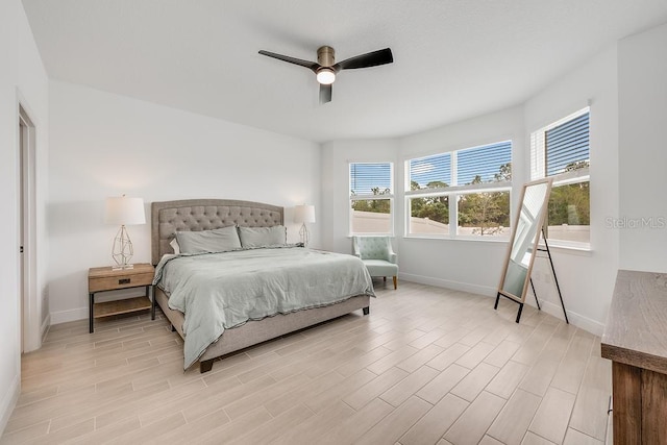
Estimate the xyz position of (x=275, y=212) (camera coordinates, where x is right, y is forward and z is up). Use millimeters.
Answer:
(-1018, 5148, 183)

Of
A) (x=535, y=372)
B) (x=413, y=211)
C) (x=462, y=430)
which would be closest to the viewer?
(x=462, y=430)

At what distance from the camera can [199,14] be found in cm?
223

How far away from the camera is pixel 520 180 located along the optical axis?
13.7ft

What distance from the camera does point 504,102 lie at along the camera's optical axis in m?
3.99

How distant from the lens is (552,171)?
3.62 m

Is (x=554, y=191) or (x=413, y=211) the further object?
(x=413, y=211)

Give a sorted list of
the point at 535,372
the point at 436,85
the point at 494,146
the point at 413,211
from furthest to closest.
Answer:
the point at 413,211, the point at 494,146, the point at 436,85, the point at 535,372

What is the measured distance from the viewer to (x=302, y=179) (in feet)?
18.5

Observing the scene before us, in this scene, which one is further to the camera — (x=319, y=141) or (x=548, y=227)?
(x=319, y=141)

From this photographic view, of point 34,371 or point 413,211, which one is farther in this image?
point 413,211

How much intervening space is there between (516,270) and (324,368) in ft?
9.16

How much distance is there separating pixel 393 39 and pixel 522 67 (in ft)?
5.01

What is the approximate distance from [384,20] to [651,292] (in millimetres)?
2354

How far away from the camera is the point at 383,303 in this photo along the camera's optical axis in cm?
405

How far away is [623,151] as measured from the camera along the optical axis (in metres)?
2.66

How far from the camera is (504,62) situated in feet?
9.55

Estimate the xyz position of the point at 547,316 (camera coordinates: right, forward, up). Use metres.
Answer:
(2.55, 3.49, -1.12)

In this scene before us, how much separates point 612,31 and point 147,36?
157 inches

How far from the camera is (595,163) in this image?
2.96 metres

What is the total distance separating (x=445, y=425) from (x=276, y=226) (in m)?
3.78

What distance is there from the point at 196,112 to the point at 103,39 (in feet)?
5.58

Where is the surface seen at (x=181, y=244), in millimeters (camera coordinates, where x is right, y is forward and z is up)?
(-1936, 3734, -279)
